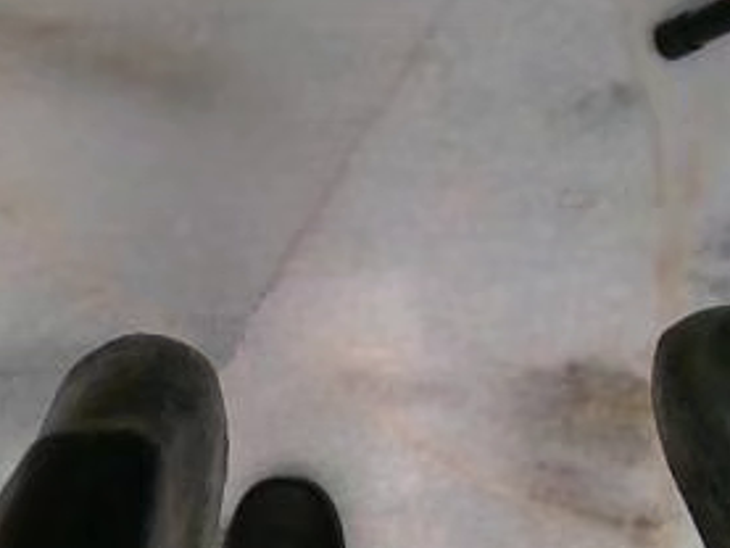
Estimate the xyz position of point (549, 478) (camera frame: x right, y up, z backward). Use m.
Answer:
(0.110, -0.124, -0.641)

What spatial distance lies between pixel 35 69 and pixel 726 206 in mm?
434

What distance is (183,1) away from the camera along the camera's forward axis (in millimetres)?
668

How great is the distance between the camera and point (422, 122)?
0.664 meters

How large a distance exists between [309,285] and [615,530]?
0.771ft

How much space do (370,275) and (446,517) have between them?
6.04 inches

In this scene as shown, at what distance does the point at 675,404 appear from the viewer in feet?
0.323

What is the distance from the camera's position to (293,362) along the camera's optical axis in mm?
646

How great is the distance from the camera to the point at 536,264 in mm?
656

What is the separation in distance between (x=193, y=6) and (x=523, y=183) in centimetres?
23.2

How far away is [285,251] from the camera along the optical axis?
653mm

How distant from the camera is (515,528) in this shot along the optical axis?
2.088 feet

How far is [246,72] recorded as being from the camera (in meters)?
0.664

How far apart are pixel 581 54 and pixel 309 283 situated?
0.720ft

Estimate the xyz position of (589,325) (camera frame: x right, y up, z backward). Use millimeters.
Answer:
(135, -33, -653)

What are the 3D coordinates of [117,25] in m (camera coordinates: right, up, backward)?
(-0.155, 0.154, -0.665)

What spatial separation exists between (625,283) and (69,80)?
365mm

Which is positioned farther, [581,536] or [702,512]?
[581,536]

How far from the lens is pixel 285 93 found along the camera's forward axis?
2.176 ft
